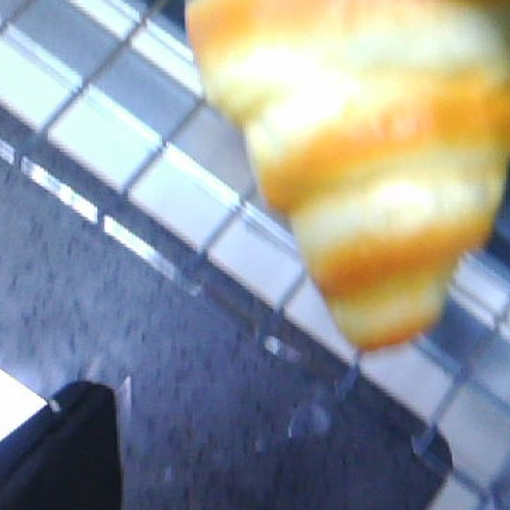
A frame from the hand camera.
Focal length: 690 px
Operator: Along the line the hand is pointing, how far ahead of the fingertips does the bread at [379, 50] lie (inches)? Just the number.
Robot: 1.8
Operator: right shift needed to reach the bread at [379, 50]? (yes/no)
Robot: yes
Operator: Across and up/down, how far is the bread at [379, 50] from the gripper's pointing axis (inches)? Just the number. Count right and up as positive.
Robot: (0.4, 2.2)
